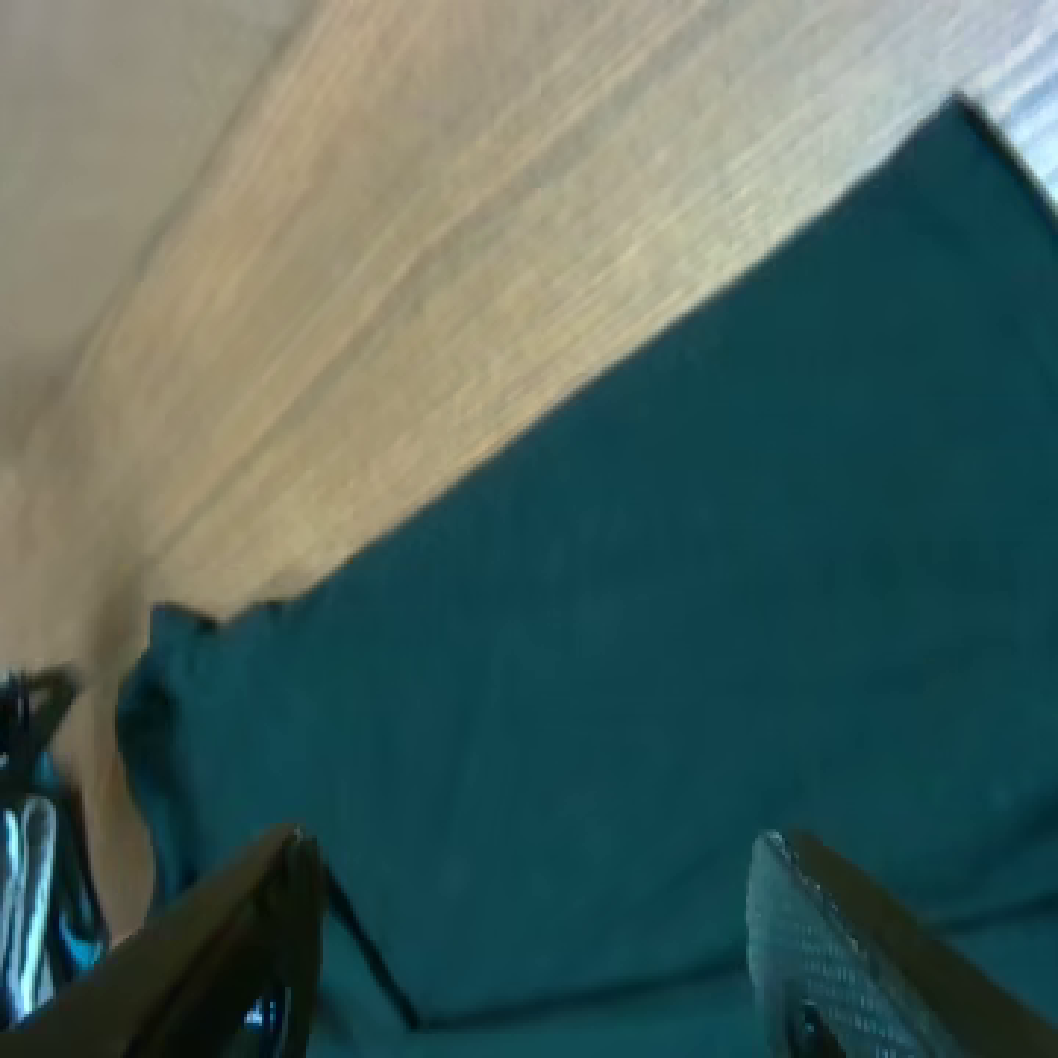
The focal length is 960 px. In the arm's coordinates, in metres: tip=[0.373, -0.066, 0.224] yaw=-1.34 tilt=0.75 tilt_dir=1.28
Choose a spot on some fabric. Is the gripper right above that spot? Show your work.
Fabric: at (850, 592)
Where the gripper would land: (1040, 599)
Offset right in the picture ≈ -0.056 m
Offset up in the picture ≈ -0.003 m
Picture right, in the arm's axes = (cos(yaw), sin(yaw)) = (cos(-1.34), sin(-1.34)) = (0.229, -0.973)
Picture up, in the arm's axes = (-sin(yaw), cos(yaw)) = (0.973, 0.229)
Move = offset right · picture right + offset up · picture up = -0.056 · (0.229, -0.973) + (-0.003) · (0.973, 0.229) = (-0.016, 0.054) m
Goal = tip + move = (0.373, -0.066) + (-0.016, 0.054) = (0.357, -0.012) m
Length of the move = √((-0.016)² + 0.054²) = 0.056 m
Lined up (within 0.02 m)? 0.056 ≥ 0.02, so no
